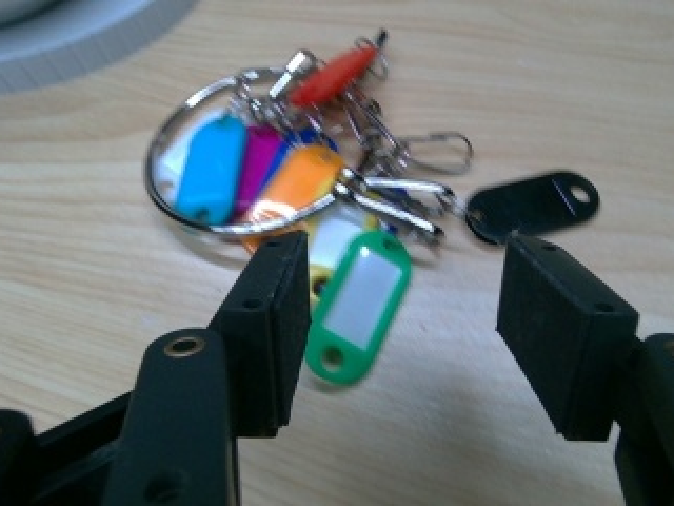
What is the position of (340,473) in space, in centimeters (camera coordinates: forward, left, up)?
(11.6, -0.1, -5.6)

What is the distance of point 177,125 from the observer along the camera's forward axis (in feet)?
0.606

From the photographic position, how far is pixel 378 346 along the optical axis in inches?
5.09

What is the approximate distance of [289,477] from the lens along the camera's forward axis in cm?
11.7

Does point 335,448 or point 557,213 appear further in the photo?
point 557,213

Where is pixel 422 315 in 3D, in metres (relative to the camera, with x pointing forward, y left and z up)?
(0.136, -0.026, -0.019)

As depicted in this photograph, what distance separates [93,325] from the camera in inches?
5.67

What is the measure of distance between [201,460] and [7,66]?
0.212 meters

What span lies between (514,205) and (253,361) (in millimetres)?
108

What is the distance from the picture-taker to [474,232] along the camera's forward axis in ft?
0.477

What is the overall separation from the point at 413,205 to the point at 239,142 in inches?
2.57

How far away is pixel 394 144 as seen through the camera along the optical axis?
15.8 cm

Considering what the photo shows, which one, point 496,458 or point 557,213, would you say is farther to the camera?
point 557,213

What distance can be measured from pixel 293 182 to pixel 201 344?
91mm

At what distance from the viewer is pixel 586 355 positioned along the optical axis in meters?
0.069

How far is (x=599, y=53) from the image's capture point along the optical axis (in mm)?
190

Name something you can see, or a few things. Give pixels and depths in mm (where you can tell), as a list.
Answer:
- green tag (361,306): 131 mm
- key ring (270,159)

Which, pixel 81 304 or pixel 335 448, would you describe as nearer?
pixel 335 448
